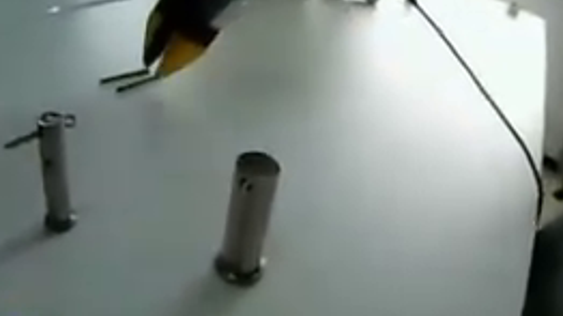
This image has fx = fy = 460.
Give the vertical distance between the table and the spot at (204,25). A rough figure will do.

Measured up from the table, the spot at (204,25) is at 7 cm.

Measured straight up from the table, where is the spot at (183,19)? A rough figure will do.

Measured up from the table, the spot at (183,19) is at 6 cm.

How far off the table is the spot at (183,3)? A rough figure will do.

The spot at (183,3) is 8 cm above the table.

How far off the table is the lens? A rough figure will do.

The camera is 17 cm above the table.

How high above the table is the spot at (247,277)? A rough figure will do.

The spot at (247,277) is 0 cm above the table.

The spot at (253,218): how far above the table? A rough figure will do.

Relative to the table, the height of the spot at (253,218) is 4 cm.

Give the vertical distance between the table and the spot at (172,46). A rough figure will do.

Measured up from the table, the spot at (172,46) is at 4 cm.

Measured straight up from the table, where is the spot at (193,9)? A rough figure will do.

Measured up from the table, the spot at (193,9) is at 8 cm.

